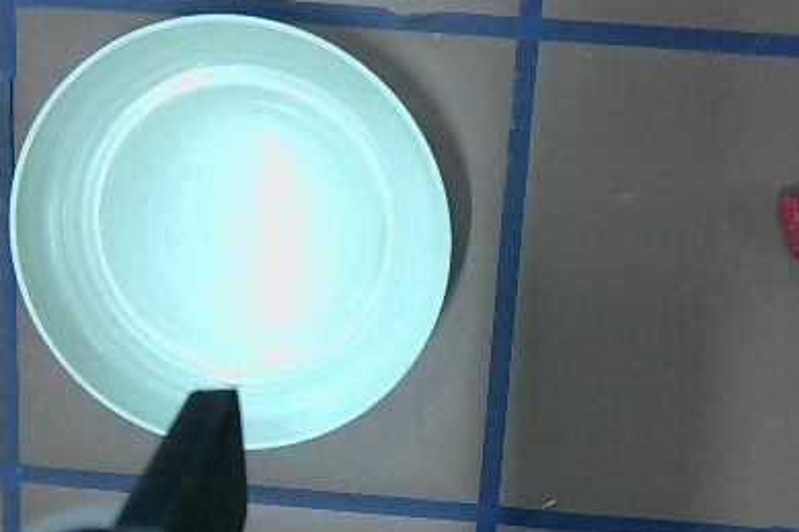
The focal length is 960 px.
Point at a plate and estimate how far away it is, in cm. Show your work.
Pixel: (231, 206)
Edge pixels: (13, 194), (449, 263)
Apparent span = sqrt((449 - 13)^2 + (263 - 194)^2) = 441 px
Physical span: about 19.5 cm
Depth = focal length * physical span / apparent span = 960 * 19.5 / 441 = 42.4 cm
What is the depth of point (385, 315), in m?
0.44
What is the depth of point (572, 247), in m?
0.44
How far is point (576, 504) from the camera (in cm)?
46.7
